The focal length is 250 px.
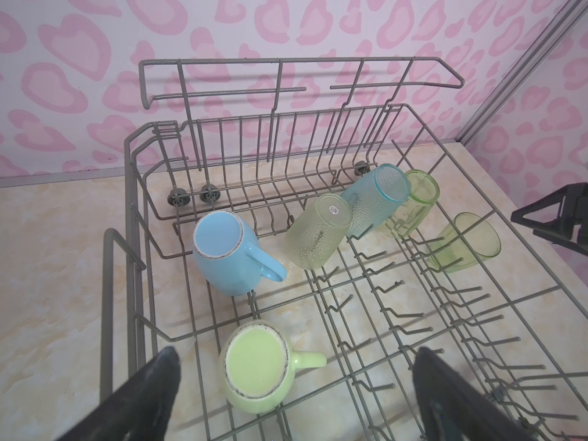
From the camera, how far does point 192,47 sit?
1.222 feet

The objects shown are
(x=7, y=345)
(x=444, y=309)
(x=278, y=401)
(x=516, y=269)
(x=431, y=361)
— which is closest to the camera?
(x=431, y=361)

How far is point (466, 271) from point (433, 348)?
0.18m

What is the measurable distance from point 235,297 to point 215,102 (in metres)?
0.33

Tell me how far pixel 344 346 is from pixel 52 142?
56.7cm

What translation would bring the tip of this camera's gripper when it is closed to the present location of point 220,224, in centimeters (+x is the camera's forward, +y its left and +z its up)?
(18.2, 8.2, 4.6)

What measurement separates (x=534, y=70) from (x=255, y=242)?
2.600ft

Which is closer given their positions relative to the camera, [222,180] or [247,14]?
[247,14]

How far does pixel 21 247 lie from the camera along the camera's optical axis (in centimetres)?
35.8

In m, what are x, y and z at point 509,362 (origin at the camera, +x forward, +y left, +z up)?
(0.408, -0.356, -0.220)

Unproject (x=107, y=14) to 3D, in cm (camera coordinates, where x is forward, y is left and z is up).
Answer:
(31.5, 23.9, 24.8)

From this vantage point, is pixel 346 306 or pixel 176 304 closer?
pixel 176 304

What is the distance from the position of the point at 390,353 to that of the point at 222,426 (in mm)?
251

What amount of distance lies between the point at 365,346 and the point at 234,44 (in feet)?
1.59

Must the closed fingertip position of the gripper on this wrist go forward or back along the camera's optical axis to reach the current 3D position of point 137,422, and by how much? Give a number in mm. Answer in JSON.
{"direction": "back", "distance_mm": 23}

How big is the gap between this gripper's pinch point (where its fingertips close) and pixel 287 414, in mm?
287

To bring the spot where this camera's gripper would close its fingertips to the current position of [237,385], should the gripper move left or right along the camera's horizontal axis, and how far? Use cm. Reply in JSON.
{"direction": "left", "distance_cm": 4.6}

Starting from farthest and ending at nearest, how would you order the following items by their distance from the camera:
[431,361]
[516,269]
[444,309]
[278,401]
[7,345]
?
[516,269], [444,309], [7,345], [278,401], [431,361]

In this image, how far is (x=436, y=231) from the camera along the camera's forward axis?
0.53 meters

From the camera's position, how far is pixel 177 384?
3.72 inches

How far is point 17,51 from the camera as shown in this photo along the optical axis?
31.3 centimetres

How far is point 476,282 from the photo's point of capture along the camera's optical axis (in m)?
0.48

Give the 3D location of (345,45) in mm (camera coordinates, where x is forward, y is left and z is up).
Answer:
(445, -93, 296)

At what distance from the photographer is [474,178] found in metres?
0.66

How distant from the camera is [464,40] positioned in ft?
1.69

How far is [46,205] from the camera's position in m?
0.40

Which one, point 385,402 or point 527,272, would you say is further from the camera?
point 527,272
